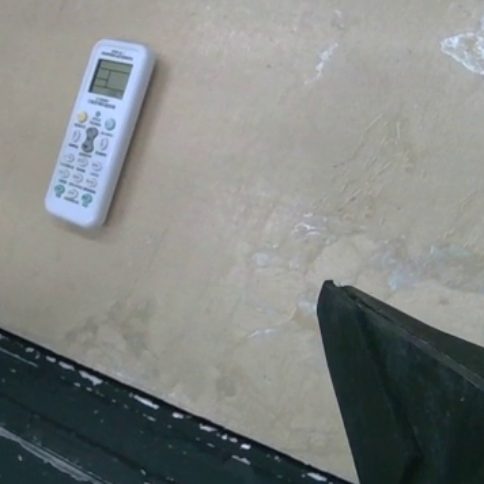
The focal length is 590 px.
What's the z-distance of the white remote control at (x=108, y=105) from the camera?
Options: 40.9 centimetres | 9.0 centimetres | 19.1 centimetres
40.9 centimetres

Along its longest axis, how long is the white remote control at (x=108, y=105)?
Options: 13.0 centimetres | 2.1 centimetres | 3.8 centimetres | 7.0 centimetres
13.0 centimetres

